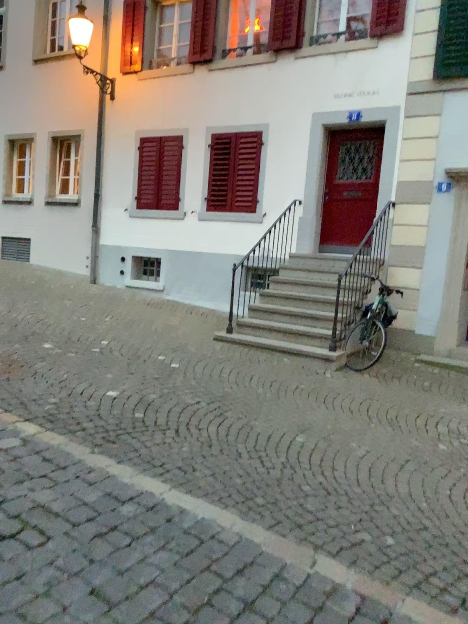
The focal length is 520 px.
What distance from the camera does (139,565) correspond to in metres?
2.18

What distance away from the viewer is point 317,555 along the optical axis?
2518 mm

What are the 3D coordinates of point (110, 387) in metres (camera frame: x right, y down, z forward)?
(-1.09, 0.73, 4.57)

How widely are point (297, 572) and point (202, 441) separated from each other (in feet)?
4.89

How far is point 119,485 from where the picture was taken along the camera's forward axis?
9.44 ft

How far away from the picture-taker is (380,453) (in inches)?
156

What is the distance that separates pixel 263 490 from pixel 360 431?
5.07 feet

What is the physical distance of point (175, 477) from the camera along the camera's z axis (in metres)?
3.09

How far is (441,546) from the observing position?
9.12 feet

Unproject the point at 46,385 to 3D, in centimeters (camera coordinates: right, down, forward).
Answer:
(-158, 68, 438)

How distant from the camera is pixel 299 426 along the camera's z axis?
4.30 metres

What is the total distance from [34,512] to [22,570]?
17.6 inches

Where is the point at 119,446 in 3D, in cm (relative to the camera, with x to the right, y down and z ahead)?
(-75, 93, 341)

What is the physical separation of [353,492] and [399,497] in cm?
30

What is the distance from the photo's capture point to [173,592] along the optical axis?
2.04m

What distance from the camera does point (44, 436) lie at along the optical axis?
11.0ft
